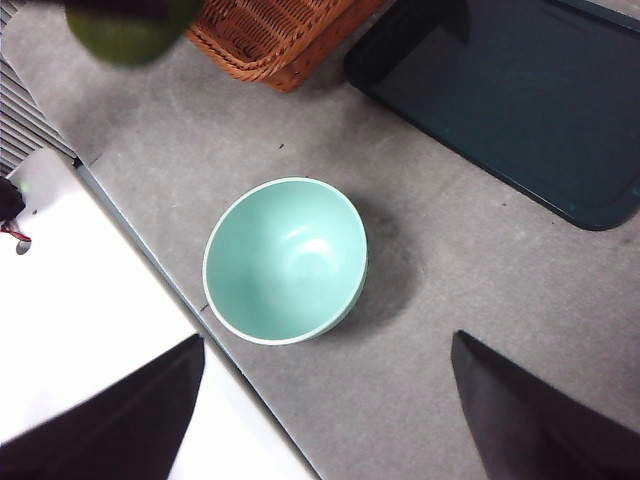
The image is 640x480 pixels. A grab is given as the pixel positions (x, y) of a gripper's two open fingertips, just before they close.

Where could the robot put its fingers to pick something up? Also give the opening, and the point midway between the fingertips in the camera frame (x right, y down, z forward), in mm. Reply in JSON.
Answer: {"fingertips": [[234, 344], [290, 274]], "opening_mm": 63, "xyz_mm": [-47, 51, 326]}

